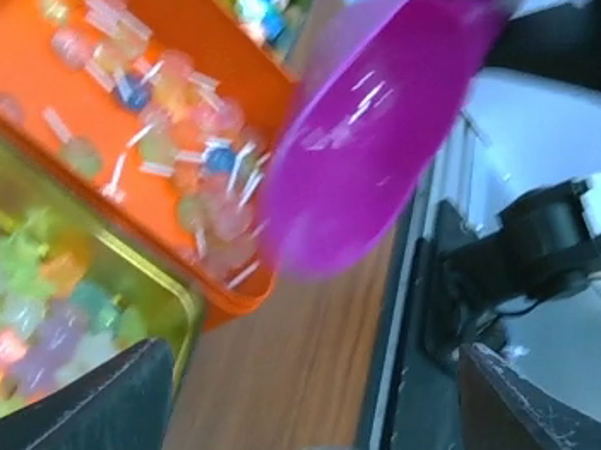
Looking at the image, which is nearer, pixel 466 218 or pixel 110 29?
pixel 110 29

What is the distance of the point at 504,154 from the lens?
2.814ft

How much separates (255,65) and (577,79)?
24.0 cm

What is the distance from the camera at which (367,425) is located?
0.45 m

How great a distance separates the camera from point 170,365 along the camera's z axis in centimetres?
14.4

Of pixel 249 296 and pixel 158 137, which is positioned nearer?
pixel 249 296

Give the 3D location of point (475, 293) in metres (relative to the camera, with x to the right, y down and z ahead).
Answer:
(0.154, 0.060, 0.578)

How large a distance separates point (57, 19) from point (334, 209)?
0.815 feet

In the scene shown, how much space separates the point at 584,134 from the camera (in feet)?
2.66

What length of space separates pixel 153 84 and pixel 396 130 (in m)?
0.23

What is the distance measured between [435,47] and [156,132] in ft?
0.70

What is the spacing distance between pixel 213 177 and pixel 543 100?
0.53 metres

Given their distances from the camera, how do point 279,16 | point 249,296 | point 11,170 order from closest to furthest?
point 11,170 → point 249,296 → point 279,16

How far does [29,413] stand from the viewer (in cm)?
10.1

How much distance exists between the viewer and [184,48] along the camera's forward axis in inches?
17.24

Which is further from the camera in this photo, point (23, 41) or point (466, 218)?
point (466, 218)

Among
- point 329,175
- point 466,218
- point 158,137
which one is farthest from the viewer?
point 466,218

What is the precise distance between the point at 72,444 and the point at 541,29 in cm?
23.0

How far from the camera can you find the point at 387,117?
22.8 cm

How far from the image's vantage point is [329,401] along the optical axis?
1.413ft

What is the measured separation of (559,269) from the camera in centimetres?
51.3

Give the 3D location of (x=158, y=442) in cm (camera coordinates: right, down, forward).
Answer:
(-2.9, 4.4, 13.6)

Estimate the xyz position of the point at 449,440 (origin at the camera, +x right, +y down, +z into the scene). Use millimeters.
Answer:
(116, 168, 507)
